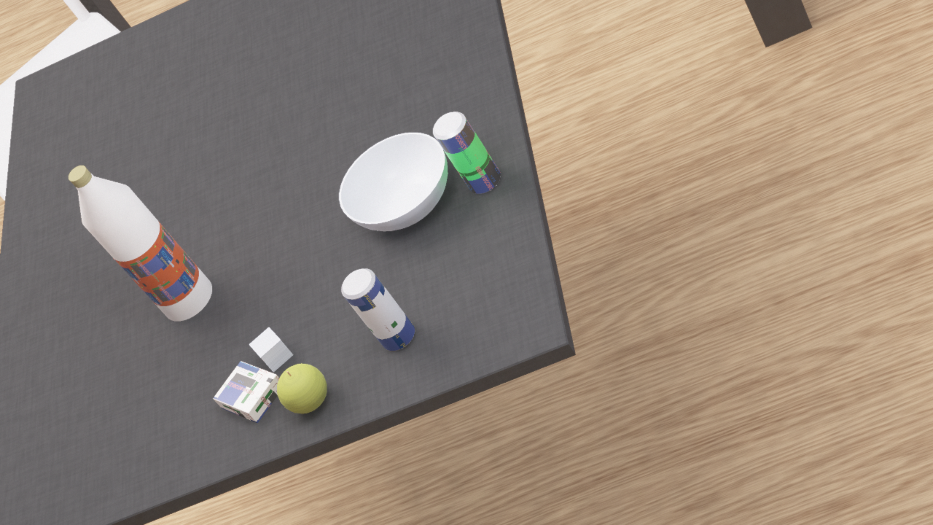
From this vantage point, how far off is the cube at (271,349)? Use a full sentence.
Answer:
The depth at the cube at (271,349) is 8.8 ft.
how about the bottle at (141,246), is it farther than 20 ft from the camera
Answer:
No
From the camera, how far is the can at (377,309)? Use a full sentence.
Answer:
The depth at the can at (377,309) is 8.4 ft.
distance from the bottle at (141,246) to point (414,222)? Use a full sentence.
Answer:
From the bottle at (141,246) to point (414,222) it is 1.4 ft.
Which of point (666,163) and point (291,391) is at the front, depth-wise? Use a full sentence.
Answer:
Measured from the camera, the closer of point (666,163) and point (291,391) is point (291,391).
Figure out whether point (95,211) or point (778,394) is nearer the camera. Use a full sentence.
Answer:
Of the two, point (778,394) and point (95,211), the one nearest the camera is point (95,211).
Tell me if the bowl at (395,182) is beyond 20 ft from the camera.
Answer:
No
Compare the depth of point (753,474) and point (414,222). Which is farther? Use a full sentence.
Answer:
Of point (753,474) and point (414,222), the one sitting further away is point (753,474).
